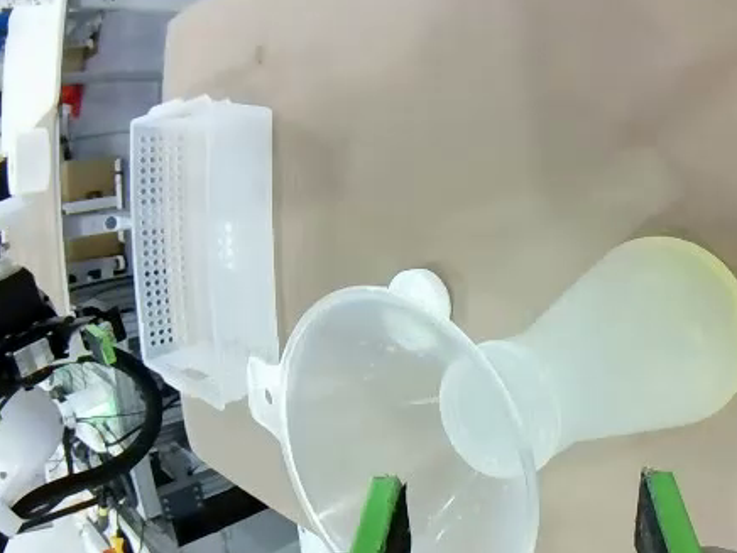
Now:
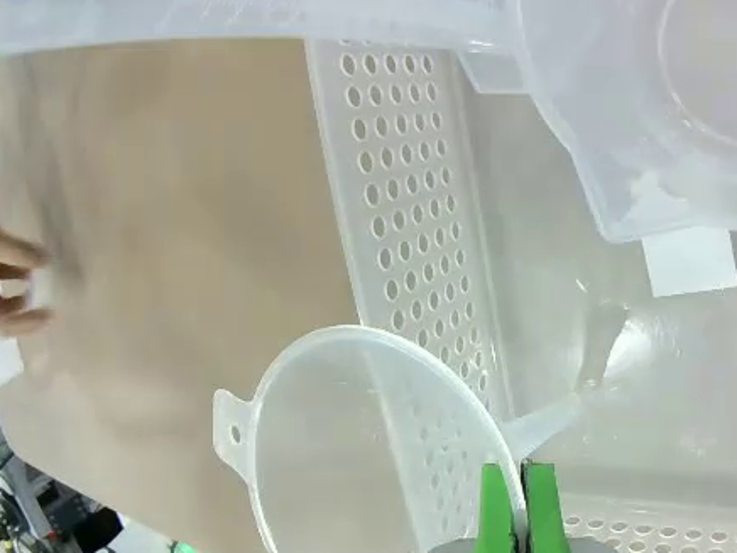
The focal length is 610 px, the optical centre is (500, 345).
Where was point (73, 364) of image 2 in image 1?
hidden
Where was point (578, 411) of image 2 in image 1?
out of view
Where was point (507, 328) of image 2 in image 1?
out of view
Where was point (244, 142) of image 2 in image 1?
out of view
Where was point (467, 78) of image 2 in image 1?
out of view
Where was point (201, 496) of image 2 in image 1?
out of view
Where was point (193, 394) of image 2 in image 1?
hidden
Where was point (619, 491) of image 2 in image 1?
out of view
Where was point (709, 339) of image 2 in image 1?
out of view
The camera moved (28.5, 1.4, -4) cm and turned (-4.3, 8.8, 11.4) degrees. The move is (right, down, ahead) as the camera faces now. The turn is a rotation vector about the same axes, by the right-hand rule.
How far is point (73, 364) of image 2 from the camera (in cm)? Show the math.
Same point in image 1: hidden, so can't triangulate
Depth by eye: about 51.3 cm
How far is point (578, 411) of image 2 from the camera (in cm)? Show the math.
Same point in image 1: out of view, so can't triangulate
Depth by eye: about 29.0 cm
